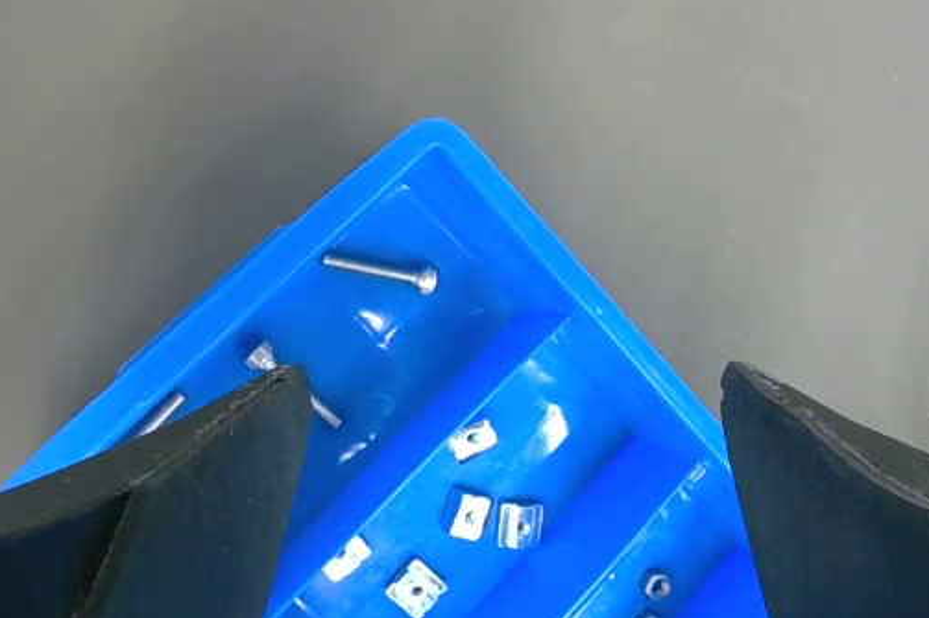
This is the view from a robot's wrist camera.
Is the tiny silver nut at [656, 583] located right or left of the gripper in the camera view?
right

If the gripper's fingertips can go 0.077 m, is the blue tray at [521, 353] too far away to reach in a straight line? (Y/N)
Y.

